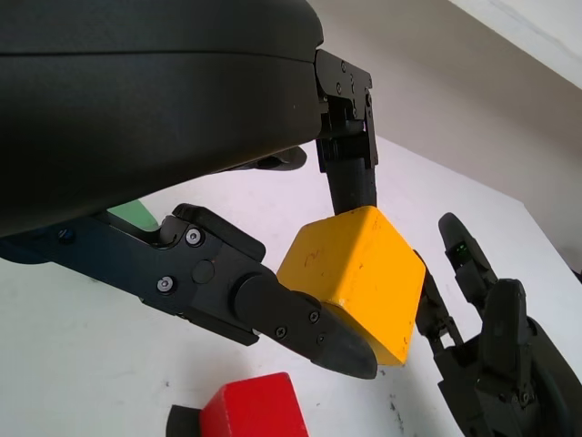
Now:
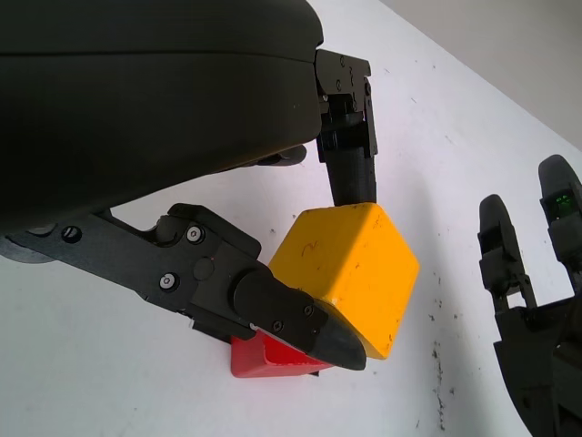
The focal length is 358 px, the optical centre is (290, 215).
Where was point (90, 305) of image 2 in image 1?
out of view
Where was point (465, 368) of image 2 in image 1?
[428, 404]
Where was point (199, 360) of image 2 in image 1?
out of view
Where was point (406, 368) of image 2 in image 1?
[377, 423]
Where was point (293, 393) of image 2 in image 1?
out of view
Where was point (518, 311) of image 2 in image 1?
[450, 351]
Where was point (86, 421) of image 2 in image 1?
out of view
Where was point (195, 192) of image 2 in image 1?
[146, 317]
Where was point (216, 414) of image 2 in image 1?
out of view
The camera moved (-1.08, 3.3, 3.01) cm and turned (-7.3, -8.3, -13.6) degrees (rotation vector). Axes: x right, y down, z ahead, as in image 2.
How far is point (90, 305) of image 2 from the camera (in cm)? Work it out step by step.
Match in image 1: out of view, so can't triangulate
Estimated depth: about 18.7 cm
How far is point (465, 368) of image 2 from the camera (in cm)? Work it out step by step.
Match in image 1: (428, 404)
Lens distortion: small
With the camera's turn undone = (428, 404) rotated by (7.3, 8.3, 13.6) degrees = (436, 391)
Parallax in x = 436 - 465 = -29 px
Pixels from centre = 436 - 290 = 146 px
Depth = (focal length * move right - pixels from centre * move ahead) / parallax = (358 * (-1.08) - 146 * 3.01) / (-29) = (-386.64 - 439.46) / (-29) = -826.1 / (-29) = 28.5 cm
